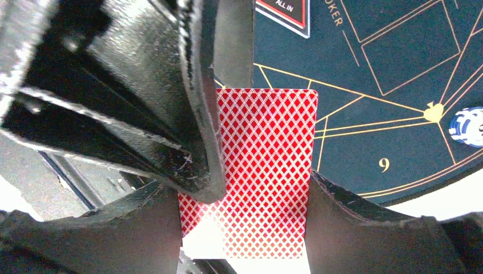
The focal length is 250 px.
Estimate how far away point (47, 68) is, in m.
0.062
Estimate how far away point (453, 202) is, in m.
0.301
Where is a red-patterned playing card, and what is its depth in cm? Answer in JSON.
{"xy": [250, 225], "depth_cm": 12.1}
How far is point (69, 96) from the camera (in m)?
0.065
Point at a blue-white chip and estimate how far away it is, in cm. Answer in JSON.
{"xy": [467, 121], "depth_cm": 26.1}
